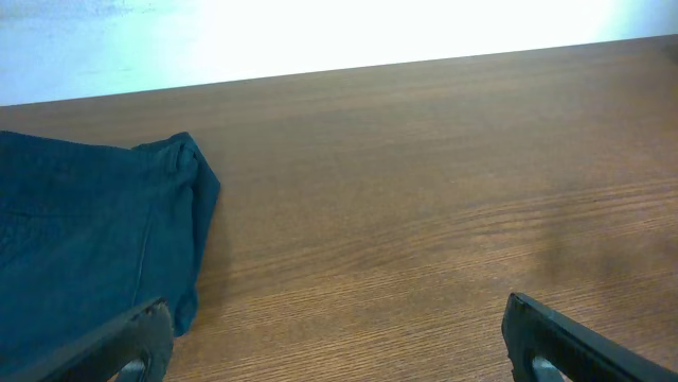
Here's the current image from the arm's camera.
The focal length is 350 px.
Of the point at (x=316, y=219) and the point at (x=38, y=353), which is a longer way from the camera?
A) the point at (x=316, y=219)
B) the point at (x=38, y=353)
-> A) the point at (x=316, y=219)
Which is nearer to the camera, would you say: the point at (x=116, y=157) or the point at (x=399, y=62)?
A) the point at (x=116, y=157)
B) the point at (x=399, y=62)
-> A) the point at (x=116, y=157)
Depth comparison between the point at (x=260, y=135) and the point at (x=67, y=158): which is farther?
A) the point at (x=260, y=135)
B) the point at (x=67, y=158)
-> A) the point at (x=260, y=135)
What's the length of the vector from the point at (x=116, y=157) to the point at (x=399, y=62)?
A) 7.7 inches
B) 19.2 inches
C) 12.1 inches
D) 30.3 inches
-> B) 19.2 inches
Less than 8 inches between the lens and the point at (x=100, y=29)?
A) Yes
B) No
-> B) No
Distance of the point at (x=38, y=353) relative to the point at (x=67, y=158)?
A) 8.1 inches
B) 3.7 inches
C) 0.8 inches
D) 1.7 inches
-> A) 8.1 inches
